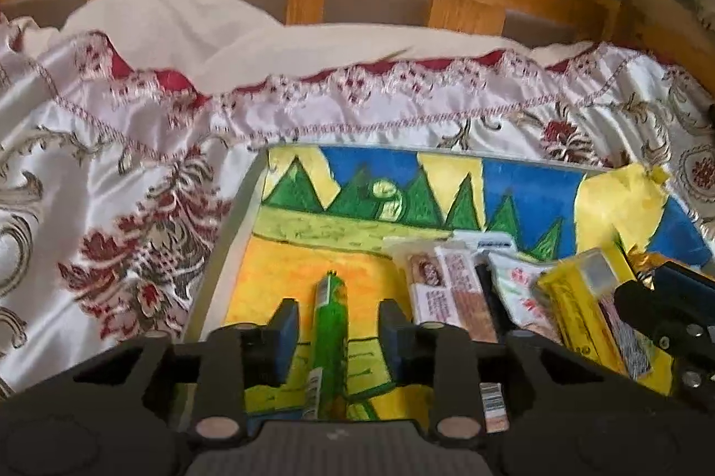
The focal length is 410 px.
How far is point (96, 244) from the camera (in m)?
0.260
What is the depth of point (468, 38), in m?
0.467
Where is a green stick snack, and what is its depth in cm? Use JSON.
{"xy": [324, 393], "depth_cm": 15.9}
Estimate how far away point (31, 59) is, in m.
0.298
